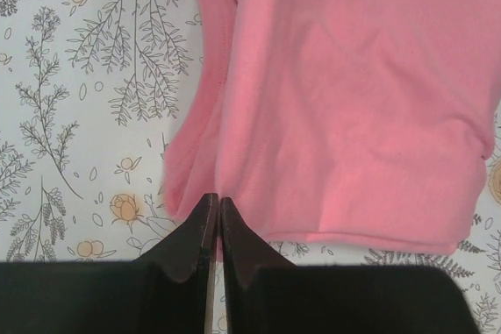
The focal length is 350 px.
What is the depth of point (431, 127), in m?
0.21
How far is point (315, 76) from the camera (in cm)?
21.1
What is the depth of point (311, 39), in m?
0.21
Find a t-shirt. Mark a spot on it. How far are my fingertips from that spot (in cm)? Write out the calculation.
Where the fingertips would meet: pixel (217, 203), depth ≈ 14.9 cm
T-shirt: pixel (341, 97), depth ≈ 21.5 cm
Forward = object depth - fingertip depth = 21.5 - 14.9 = 6.6 cm
Right of the fingertips ≈ 7.7 cm
Down from the fingertips ≈ -5.8 cm
Total distance = √(forward² + right² + down²) = √(6.6² + 7.7² + (-5.8)²) = 11.7 cm
